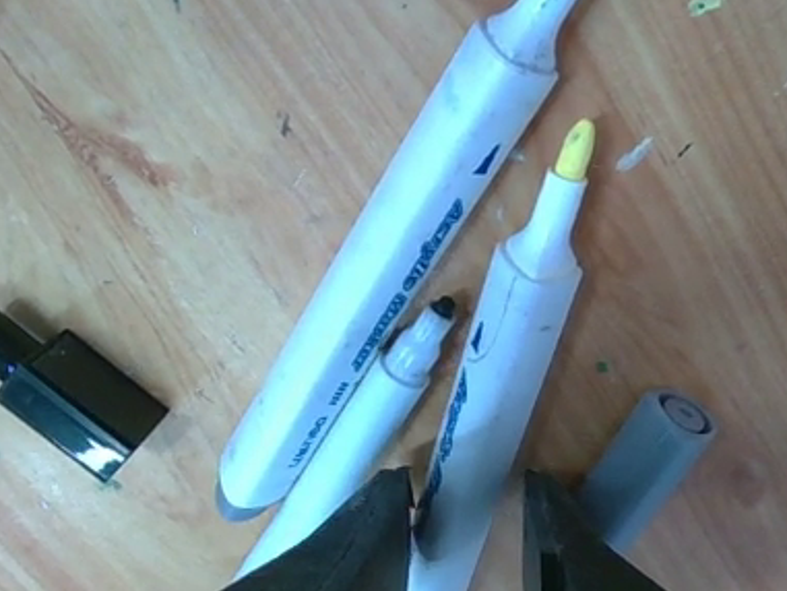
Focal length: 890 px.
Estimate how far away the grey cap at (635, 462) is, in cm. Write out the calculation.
Actual span ≈ 1.2 cm
Edge pixels: (610, 444), (674, 489)
Span in pixels = √((674 - 610)² + (489 - 444)²) = 78 px
Depth = focal length · actual span / span in pixels = 890 · 1.2 / 78 = 13.7 cm
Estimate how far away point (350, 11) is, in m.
0.117
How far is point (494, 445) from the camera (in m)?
0.138
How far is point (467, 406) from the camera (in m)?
0.134
